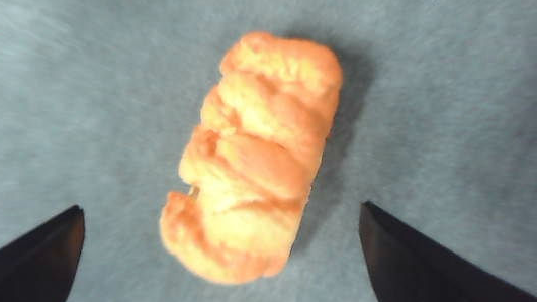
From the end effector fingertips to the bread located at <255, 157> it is 66 mm.
